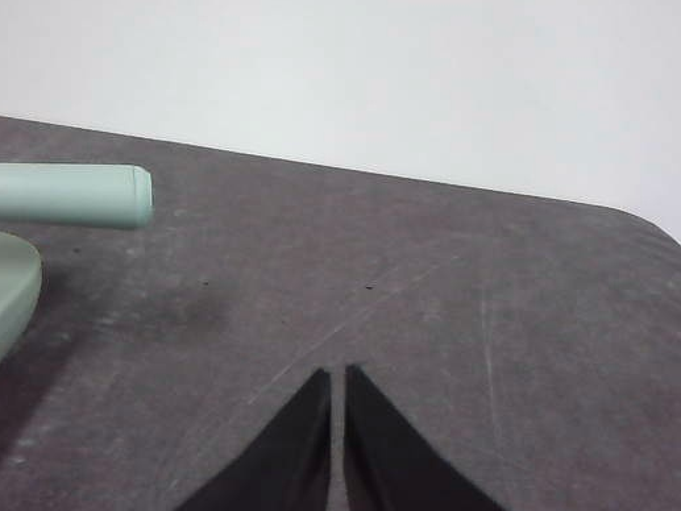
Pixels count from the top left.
1. Is the point at (619, 232) nearer than 10 in to the camera or not? Yes or no?
no
2. Does the camera see the point at (451, 140) at a greater distance than the point at (634, 465)? Yes or no?
yes
3. Find the real distance, not the image one, between the point at (661, 408) and the point at (495, 133). Give it in inches. Round it. Digits only.
16
